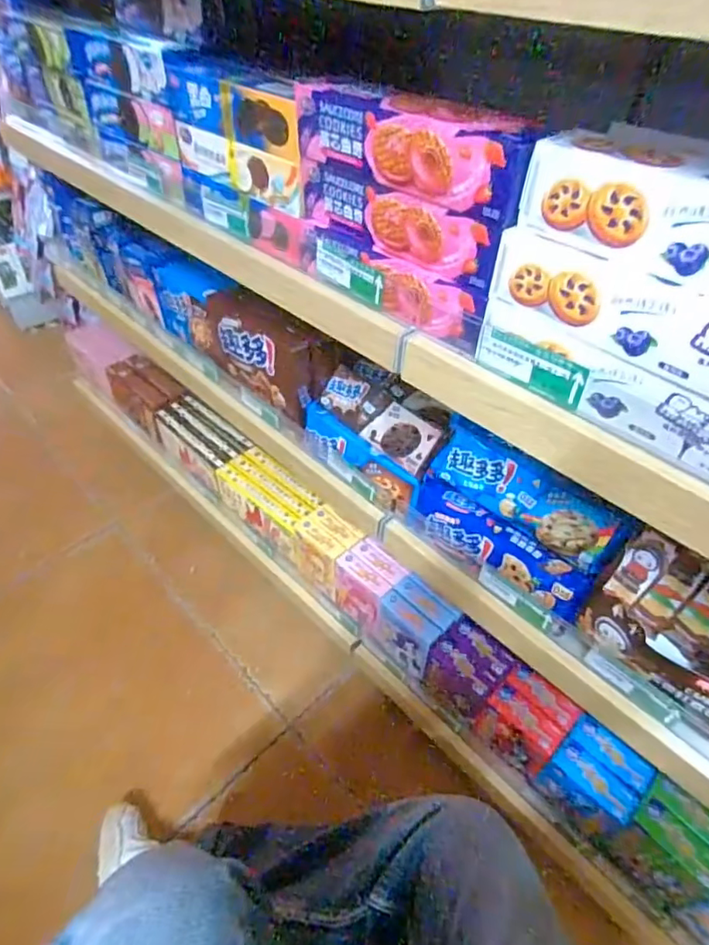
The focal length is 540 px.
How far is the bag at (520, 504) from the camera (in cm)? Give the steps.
Endpoints: (442, 446), (617, 550)
Real size ≈ 22.6 cm
Size in the image = √((617 − 442)² + (550 − 446)²) = 204 px
Depth = focal length × real size / size in the image = 540 × 22.6 / 204 = 59.8 cm
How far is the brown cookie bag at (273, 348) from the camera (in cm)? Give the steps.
Endpoints: (208, 301), (330, 375)
Real size ≈ 20.6 cm
Size in the image = √((330 − 208)² + (375 − 301)²) = 143 px
Depth = focal length × real size / size in the image = 540 × 20.6 / 143 = 77.8 cm
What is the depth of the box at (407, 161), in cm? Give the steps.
Endpoints: (299, 138), (523, 186)
Real size ≈ 18.4 cm
Size in the image = √((523 − 299)² + (186 − 138)²) = 229 px
Depth = focal length × real size / size in the image = 540 × 18.4 / 229 = 43.4 cm
